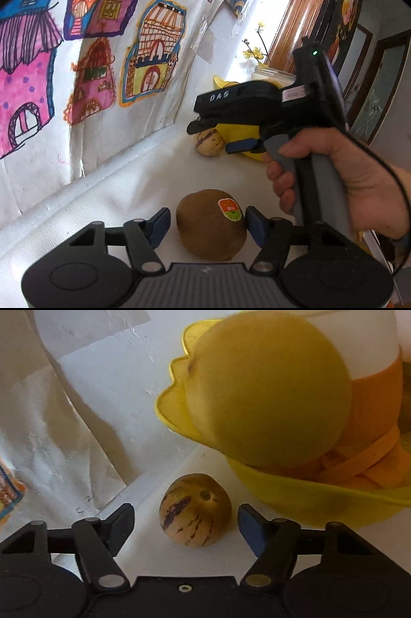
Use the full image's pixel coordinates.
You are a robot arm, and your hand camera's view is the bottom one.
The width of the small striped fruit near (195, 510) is 1.9 inches.
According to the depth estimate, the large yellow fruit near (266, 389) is 2.3 inches from the camera.
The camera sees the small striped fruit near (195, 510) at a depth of 5.9 inches.
